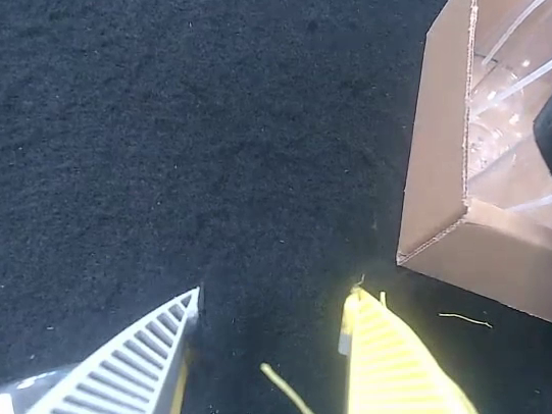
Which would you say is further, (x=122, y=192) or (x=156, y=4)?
(x=156, y=4)

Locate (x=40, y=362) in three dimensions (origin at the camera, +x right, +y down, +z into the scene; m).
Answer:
(-0.076, 0.050, 0.146)

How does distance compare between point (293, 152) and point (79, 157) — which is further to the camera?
point (293, 152)

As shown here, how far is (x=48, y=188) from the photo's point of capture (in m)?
0.17

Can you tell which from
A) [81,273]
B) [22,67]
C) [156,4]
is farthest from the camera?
[156,4]

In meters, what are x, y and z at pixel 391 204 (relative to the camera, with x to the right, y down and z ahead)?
(0.051, -0.001, 0.207)

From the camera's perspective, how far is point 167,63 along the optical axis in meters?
0.21

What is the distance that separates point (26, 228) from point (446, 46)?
196 millimetres

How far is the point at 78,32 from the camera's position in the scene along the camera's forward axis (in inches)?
7.96

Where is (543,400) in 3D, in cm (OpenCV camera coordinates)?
(10.5, 7.6, 18.7)

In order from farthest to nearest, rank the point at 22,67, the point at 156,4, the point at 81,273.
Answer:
the point at 156,4
the point at 22,67
the point at 81,273

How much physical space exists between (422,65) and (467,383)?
0.515ft

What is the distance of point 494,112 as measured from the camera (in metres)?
0.25

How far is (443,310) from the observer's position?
0.629 ft

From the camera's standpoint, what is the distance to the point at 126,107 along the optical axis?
193mm

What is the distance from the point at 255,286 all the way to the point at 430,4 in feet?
0.65

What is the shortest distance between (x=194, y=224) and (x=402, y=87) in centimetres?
13.1

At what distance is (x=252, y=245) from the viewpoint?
182mm

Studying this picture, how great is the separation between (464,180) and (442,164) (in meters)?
0.02

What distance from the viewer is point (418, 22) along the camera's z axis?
26.2 centimetres

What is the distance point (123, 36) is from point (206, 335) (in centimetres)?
13.8

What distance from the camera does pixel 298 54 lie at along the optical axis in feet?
0.76

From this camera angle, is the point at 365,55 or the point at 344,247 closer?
the point at 344,247
